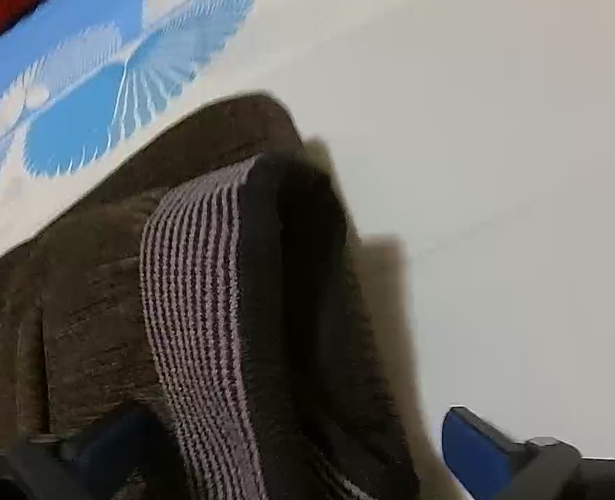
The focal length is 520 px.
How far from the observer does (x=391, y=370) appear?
0.21 meters

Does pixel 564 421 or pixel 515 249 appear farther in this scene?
pixel 515 249

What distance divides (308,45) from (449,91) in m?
0.12

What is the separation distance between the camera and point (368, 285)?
0.23 m

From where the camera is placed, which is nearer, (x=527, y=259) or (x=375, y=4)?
(x=527, y=259)

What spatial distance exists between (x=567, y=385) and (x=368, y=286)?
0.10m

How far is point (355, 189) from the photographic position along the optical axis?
0.27m

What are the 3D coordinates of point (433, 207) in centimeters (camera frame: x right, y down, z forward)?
(5.9, -2.0, 24.0)

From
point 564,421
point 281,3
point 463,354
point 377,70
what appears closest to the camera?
point 564,421

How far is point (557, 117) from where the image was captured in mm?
235

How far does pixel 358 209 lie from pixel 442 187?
1.69 inches

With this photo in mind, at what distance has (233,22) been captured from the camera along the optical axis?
416 mm

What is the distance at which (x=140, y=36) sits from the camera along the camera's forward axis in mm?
493

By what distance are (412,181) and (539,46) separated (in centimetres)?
11.6

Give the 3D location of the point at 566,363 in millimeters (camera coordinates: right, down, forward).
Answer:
(99, 42, 179)

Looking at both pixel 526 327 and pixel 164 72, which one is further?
pixel 164 72

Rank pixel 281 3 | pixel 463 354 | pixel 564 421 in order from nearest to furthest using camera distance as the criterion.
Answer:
pixel 564 421
pixel 463 354
pixel 281 3

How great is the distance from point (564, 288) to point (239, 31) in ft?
1.07

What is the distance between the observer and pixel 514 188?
22.7 cm

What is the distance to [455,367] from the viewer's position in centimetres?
19.7

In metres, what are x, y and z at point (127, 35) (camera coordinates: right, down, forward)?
(-0.192, -0.235, 0.511)

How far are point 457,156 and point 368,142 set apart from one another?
5.2 centimetres

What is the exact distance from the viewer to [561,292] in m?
0.19
